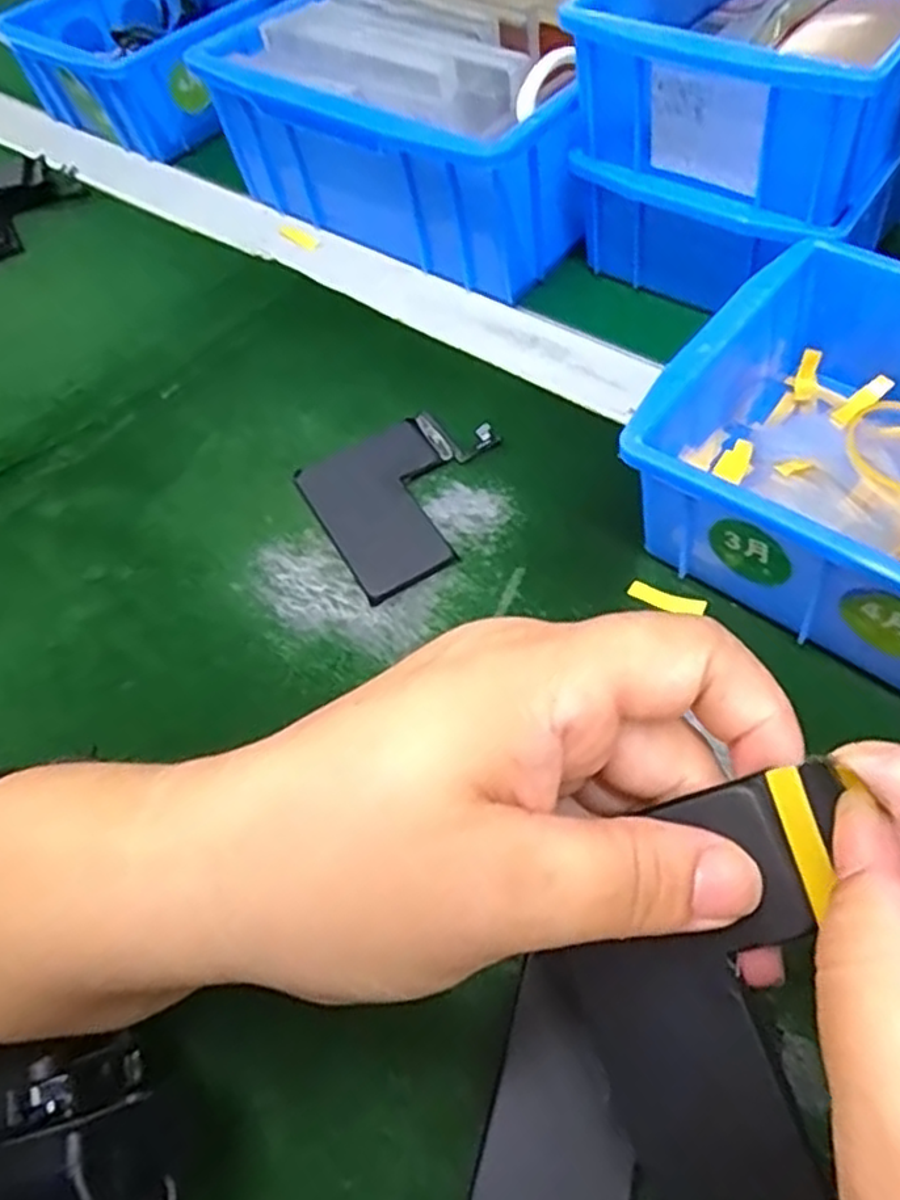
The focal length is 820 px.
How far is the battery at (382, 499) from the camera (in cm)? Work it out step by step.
Endpoints: (324, 533), (499, 438)
Real size ~ 8.1 cm
Size in pixels = sqrt((499 - 324)**2 + (533 - 438)**2) = 199 px
Depth = focal length * real size / size in pixels = 820 * 8.1 / 199 = 33.4 cm
